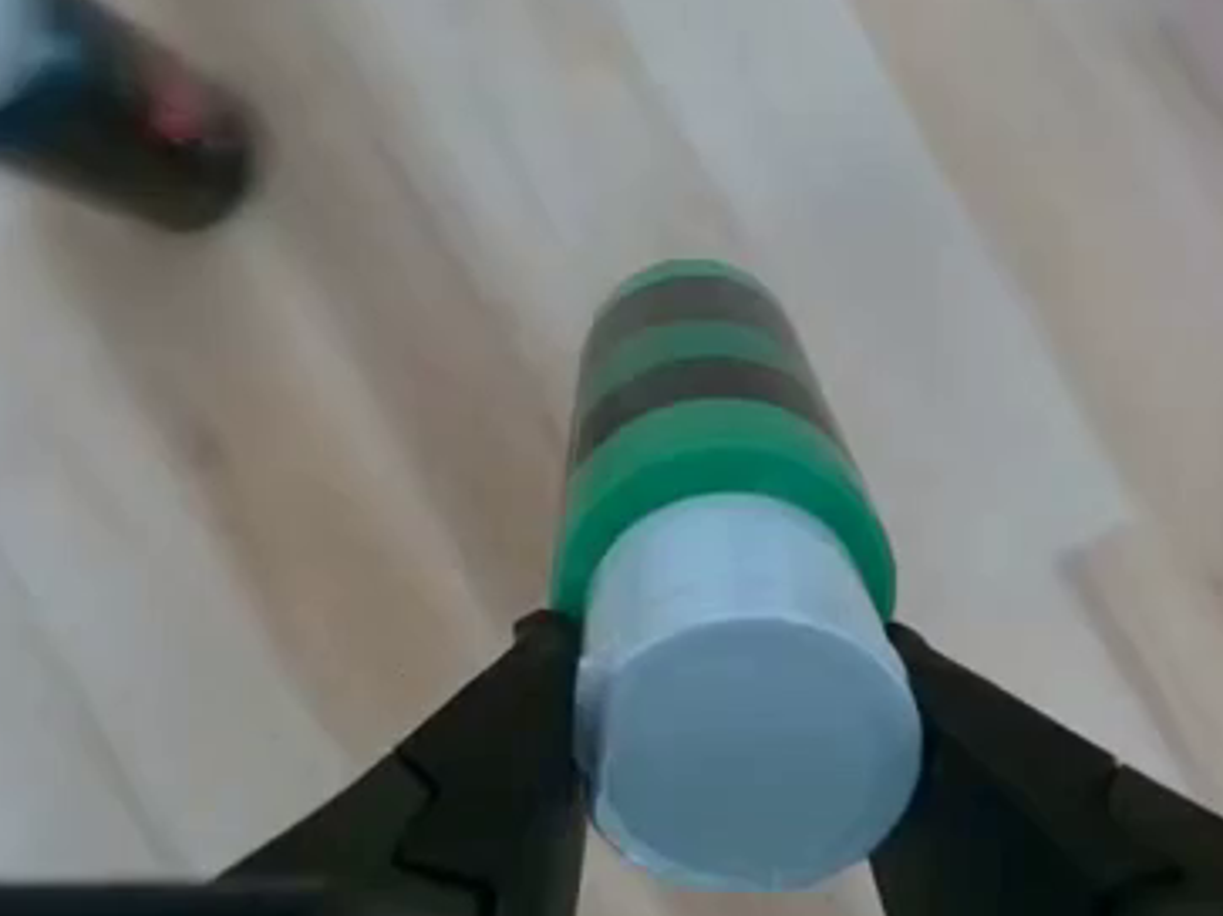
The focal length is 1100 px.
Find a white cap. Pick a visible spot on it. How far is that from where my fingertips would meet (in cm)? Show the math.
Where the fingertips would meet: pixel (731, 669), depth ≈ 10.9 cm
White cap: pixel (742, 692), depth ≈ 8.2 cm
Ahead = object depth - fingertip depth = 8.2 - 10.9 = -2.7 cm
Right of the fingertips ≈ -0.2 cm
Down from the fingertips ≈ -0.3 cm
Straight-line distance = sqrt(ahead^2 + right^2 + down^2) = sqrt((-2.7)^2 + (-0.2)^2 + (-0.3)^2) = 2.7 cm
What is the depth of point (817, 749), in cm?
8.3
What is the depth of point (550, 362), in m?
0.233
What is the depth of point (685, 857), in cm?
8.7
